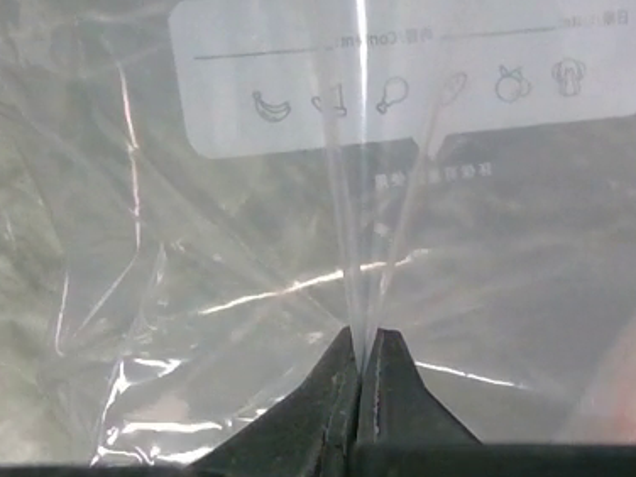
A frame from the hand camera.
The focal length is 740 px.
what's the gap in depth from point (437,413) to point (237,29)

8 centimeters

Compare point (0,435) with point (471,134): which one is closer to the camera?

point (471,134)

Compare the depth of point (337,66) and point (291,471); which is closer to the camera?

point (291,471)

Camera-to-point (433,146) range?

17 centimeters

distance from point (291,471) to point (433,146)?

11 centimeters

